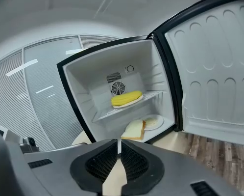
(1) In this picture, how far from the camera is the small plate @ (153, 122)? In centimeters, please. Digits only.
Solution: 36.6
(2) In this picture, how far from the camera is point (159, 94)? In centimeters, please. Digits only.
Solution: 35.5
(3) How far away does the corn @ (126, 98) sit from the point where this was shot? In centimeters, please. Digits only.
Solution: 32.8
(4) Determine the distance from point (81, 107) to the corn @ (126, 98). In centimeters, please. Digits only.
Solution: 18.7
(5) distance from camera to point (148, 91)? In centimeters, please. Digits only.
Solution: 43.7
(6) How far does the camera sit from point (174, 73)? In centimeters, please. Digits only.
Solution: 23.3
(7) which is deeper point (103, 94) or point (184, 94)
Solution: point (103, 94)
